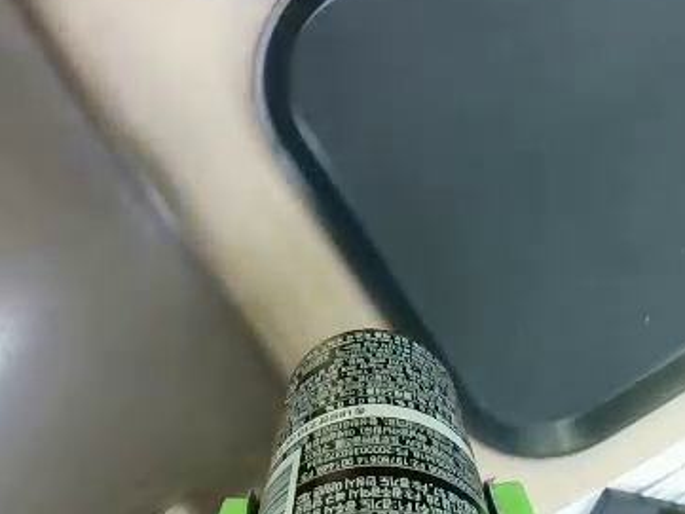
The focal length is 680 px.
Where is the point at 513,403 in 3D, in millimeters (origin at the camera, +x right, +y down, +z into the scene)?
(88, 74, 338)

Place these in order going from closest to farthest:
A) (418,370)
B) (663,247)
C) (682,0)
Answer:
(418,370), (682,0), (663,247)

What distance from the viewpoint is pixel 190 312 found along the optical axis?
1.064 ft

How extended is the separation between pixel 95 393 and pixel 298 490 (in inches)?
9.96

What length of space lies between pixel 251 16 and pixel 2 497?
0.305 m

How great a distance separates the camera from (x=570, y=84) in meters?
0.293

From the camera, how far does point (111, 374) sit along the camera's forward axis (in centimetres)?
33.4

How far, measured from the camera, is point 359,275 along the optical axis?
12.50 inches

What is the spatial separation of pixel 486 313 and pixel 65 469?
246mm

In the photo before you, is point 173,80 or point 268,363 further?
point 268,363

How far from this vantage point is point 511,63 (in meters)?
0.290

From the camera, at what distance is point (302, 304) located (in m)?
0.324

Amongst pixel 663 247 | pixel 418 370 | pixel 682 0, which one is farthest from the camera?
pixel 663 247

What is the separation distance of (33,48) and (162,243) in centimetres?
11.2

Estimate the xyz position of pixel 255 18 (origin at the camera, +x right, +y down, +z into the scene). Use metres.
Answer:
(-0.038, -0.105, 0.287)

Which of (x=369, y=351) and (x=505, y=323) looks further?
(x=505, y=323)

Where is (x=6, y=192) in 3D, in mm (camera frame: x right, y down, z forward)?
(-163, -35, 306)

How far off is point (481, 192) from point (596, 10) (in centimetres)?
10.0

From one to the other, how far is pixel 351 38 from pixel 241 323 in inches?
5.59

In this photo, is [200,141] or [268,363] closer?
[200,141]

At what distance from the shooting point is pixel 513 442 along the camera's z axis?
337 millimetres

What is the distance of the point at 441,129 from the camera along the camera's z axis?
299mm

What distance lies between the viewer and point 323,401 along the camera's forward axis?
0.147 metres
